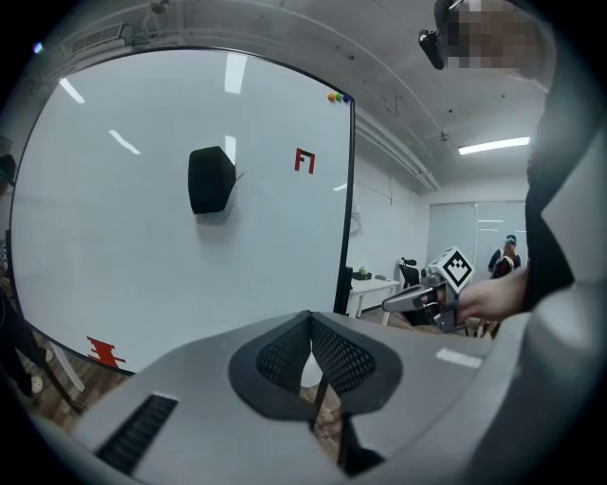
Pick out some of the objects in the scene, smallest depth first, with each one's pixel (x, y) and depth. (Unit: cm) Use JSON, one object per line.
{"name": "black whiteboard eraser", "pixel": [211, 175], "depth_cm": 20.0}
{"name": "white table", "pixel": [359, 289], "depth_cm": 147.0}
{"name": "black office chair", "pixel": [411, 275], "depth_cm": 246.4}

